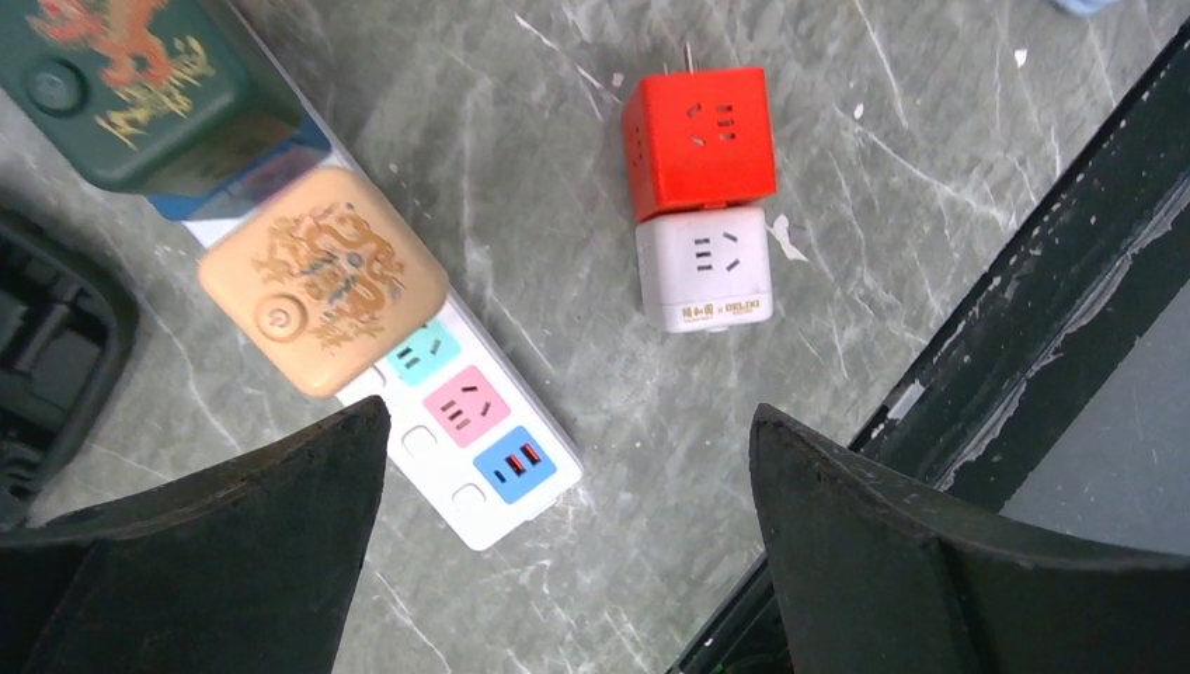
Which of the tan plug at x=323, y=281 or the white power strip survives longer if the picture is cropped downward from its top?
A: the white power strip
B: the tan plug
A
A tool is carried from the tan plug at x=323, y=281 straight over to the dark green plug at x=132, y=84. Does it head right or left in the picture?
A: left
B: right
A
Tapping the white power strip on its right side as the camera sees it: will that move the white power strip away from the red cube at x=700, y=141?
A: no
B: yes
B
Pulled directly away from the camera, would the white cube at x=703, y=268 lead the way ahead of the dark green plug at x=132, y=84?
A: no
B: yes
B
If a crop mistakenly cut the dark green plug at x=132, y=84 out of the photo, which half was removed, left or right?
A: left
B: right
A
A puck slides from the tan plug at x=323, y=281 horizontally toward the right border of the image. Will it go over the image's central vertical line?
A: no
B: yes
B
